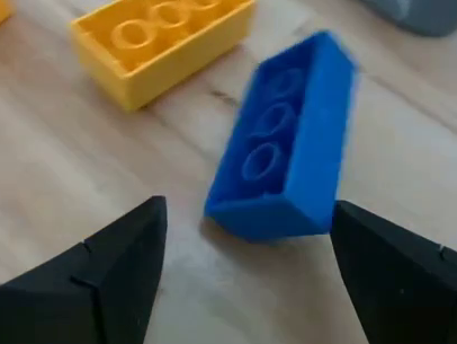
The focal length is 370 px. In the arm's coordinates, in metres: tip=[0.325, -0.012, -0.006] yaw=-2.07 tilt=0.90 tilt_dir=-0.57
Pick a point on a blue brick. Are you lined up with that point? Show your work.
Blue brick: at (284, 155)
Where the gripper would land if it went straight down: (251, 214)
Offset right in the picture: about 0.007 m
Offset up in the picture: about 0.011 m
Picture right, in the arm's axes = (cos(yaw), sin(yaw)) = (cos(-2.07), sin(-2.07)) = (-0.479, -0.878)
Picture up, in the arm's axes = (-sin(yaw), cos(yaw)) = (0.878, -0.479)
Move = offset right * picture right + offset up * picture up = 0.007 * (-0.479, -0.878) + 0.011 * (0.878, -0.479) = (0.006, -0.011) m
Goal = tip + move = (0.325, -0.012) + (0.006, -0.011) = (0.331, -0.023) m
Distance to move = sqrt(0.006^2 + (-0.011)^2) = 0.013 m
Lined up (within 0.02 m)? 0.013 < 0.02, so yes
